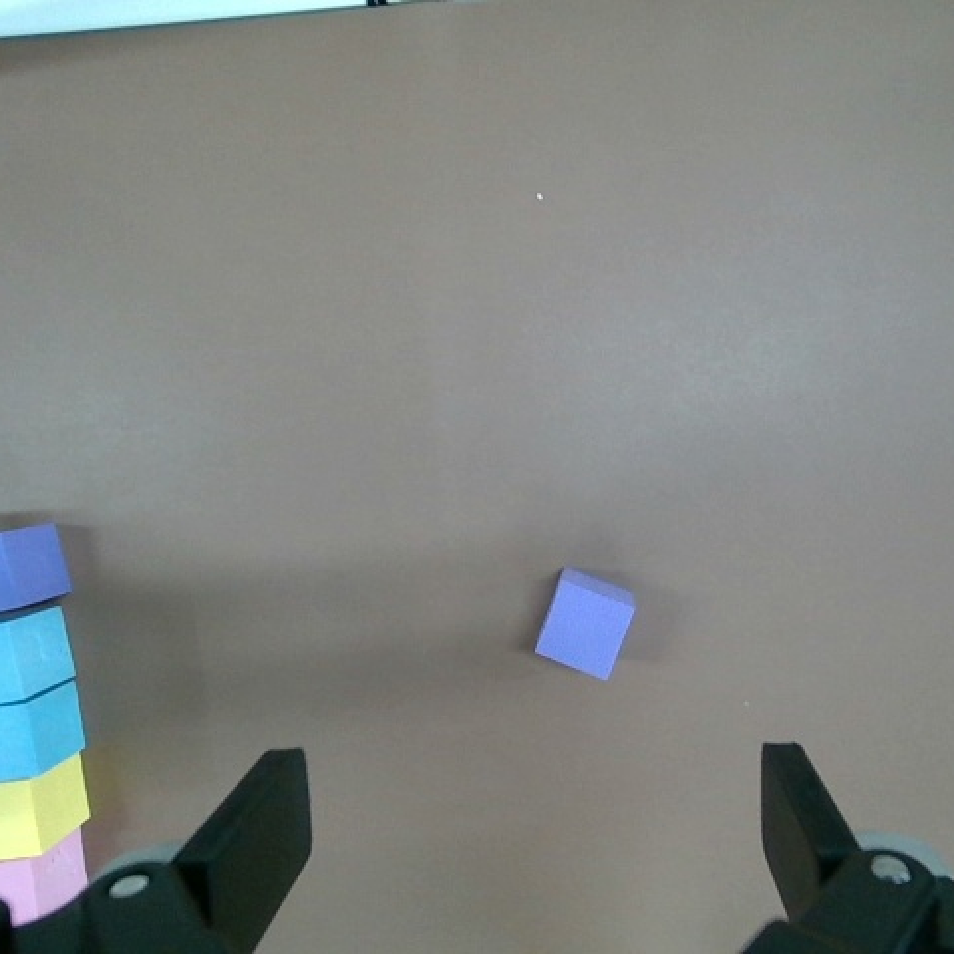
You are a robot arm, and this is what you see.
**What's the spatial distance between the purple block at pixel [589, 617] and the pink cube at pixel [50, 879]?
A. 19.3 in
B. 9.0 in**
A.

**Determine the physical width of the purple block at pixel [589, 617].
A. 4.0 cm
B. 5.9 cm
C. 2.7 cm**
B.

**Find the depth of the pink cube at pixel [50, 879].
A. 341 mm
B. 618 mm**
B.

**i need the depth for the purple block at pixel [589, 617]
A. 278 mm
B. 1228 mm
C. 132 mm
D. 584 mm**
D.

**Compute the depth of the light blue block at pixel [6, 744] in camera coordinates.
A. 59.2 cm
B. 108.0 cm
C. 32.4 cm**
A.

